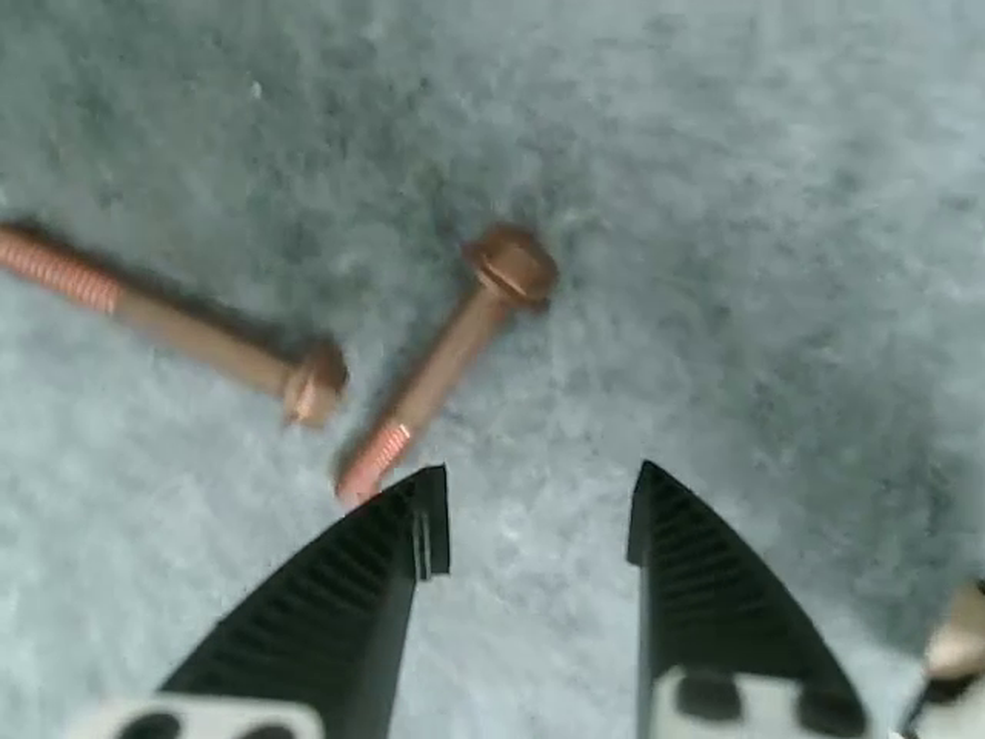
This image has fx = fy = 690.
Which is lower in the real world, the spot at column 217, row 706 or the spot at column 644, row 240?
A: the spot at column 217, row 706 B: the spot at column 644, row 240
B
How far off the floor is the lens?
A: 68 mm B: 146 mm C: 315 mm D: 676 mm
B
